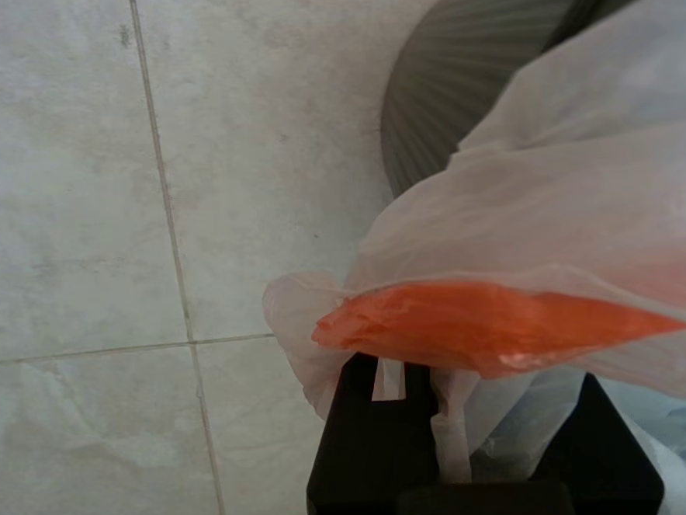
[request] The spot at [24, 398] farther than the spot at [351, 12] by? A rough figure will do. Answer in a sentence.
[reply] The spot at [24, 398] is farther from the camera than the spot at [351, 12] by 7 cm.
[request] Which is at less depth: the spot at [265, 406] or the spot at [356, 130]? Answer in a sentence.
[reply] When the spot at [265, 406] and the spot at [356, 130] are compared by distance to the camera, the closer is the spot at [356, 130].
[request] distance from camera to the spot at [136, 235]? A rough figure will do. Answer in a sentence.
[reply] The spot at [136, 235] appears at a camera distance of 33 cm.
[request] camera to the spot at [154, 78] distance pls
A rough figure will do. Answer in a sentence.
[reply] In camera coordinates, the spot at [154, 78] has a depth of 30 cm.
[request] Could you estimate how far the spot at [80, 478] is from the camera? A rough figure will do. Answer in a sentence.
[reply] The camera's distance to the spot at [80, 478] comes out to 39 cm.
